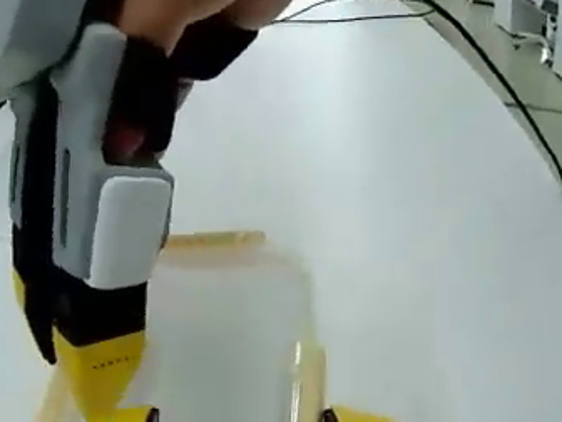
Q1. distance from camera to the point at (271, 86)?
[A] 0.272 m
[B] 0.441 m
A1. [B] 0.441 m

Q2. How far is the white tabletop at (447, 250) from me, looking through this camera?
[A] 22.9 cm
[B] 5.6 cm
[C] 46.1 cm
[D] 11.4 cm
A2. [A] 22.9 cm

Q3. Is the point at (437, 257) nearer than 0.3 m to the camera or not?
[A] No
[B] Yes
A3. [B] Yes

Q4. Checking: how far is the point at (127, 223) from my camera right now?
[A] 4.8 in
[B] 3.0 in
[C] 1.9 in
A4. [B] 3.0 in

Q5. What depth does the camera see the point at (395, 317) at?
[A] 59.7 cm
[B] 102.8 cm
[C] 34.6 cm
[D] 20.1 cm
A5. [D] 20.1 cm

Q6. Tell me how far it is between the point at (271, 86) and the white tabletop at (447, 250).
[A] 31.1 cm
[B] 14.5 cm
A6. [A] 31.1 cm

